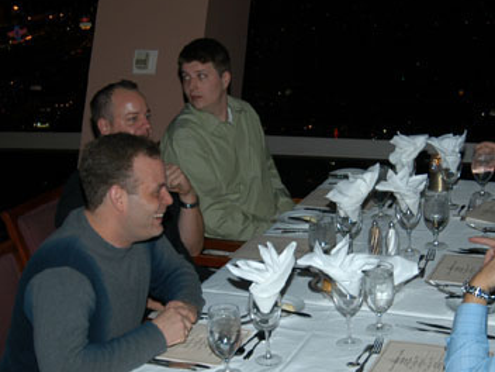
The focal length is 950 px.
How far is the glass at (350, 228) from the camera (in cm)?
301.2
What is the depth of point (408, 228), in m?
3.053
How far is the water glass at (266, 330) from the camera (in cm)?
225.2
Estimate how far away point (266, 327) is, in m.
2.214
